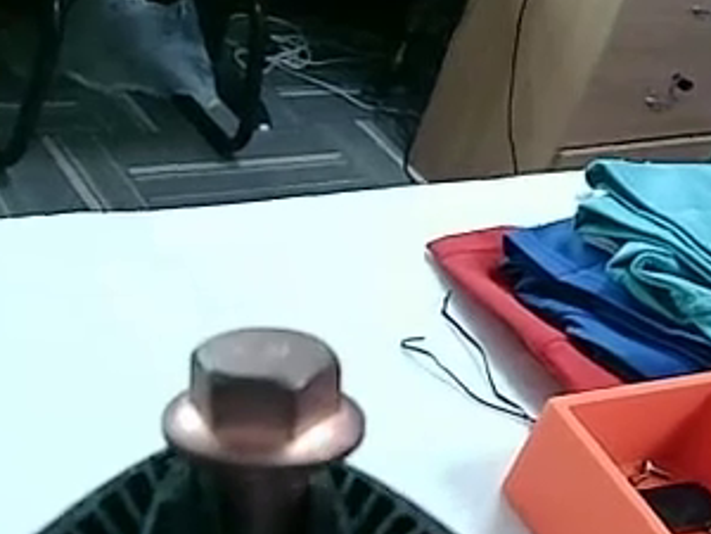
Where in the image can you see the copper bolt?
(264, 402)

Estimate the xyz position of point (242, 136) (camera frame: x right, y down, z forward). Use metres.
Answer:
(-0.225, -0.260, 2.132)

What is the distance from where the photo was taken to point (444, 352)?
51.4cm

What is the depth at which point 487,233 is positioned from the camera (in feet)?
1.96

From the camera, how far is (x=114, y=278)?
48.6 cm

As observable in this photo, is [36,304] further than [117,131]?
No

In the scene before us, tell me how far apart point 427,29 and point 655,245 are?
2075mm

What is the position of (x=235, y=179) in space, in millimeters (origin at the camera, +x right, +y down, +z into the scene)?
(-235, -172, 2087)

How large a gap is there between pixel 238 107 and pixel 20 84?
446 millimetres

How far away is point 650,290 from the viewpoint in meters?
0.51

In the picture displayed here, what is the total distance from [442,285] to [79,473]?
9.49 inches

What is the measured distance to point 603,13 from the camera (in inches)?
77.61

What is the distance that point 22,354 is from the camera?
1.394 feet

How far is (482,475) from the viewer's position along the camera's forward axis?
450 mm

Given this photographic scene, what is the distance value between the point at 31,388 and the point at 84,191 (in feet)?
5.04

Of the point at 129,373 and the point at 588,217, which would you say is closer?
the point at 129,373

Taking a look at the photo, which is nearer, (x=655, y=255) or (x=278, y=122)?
(x=655, y=255)

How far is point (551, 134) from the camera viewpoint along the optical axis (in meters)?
2.11
